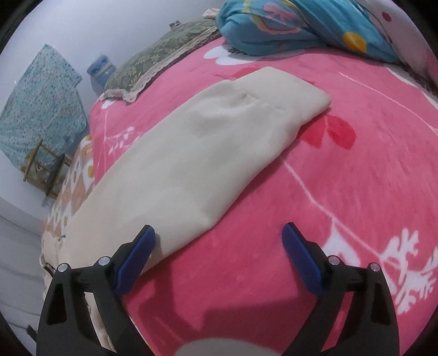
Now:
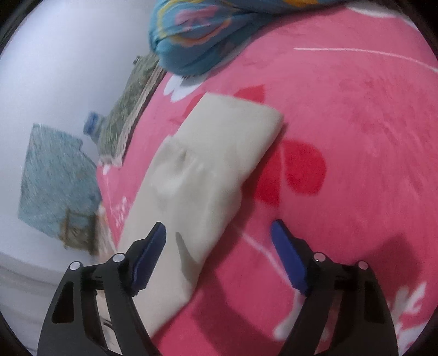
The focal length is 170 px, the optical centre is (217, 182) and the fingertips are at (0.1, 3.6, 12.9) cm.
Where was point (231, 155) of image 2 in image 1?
[296, 106]
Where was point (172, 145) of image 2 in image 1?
[233, 86]
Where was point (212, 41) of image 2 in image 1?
[278, 36]
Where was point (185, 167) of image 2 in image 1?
[243, 103]
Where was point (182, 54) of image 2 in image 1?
[253, 32]
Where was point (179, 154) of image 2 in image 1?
[240, 93]
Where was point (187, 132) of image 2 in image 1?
[250, 83]
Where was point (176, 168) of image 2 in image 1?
[231, 102]
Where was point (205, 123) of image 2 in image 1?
[270, 83]
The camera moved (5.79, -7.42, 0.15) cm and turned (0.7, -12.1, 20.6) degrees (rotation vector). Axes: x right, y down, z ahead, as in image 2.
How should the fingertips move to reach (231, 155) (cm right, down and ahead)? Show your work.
In image 1: (296, 106)
Lens distortion: too large to triangulate
Estimated depth ≈ 11.5 cm
Right of the camera = (x − centre x) × depth / focal length = (231 − 217) × 11.5 / 170 = 0.9 cm
Down from the camera = (y − centre y) × depth / focal length = (155 − 182) × 11.5 / 170 = -1.8 cm
From the fingertips = (right, down, depth) − fingertips = (0.9, -1.8, 11.5) − (0.1, 3.6, 12.9) = (0.8, -5.4, -1.4) cm
If I closed now, would that point be between the fingertips? no
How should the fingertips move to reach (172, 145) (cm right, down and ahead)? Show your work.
In image 1: (233, 86)
Lens distortion: too large to triangulate
Estimated depth ≈ 16.3 cm
Right of the camera ≈ -4.5 cm
Down from the camera ≈ -3.7 cm
From the fingertips = (right, down, depth) − fingertips = (-4.5, -3.7, 16.3) − (0.1, 3.6, 12.9) = (-4.6, -7.3, 3.4) cm
If I closed now, would that point be between the fingertips? no
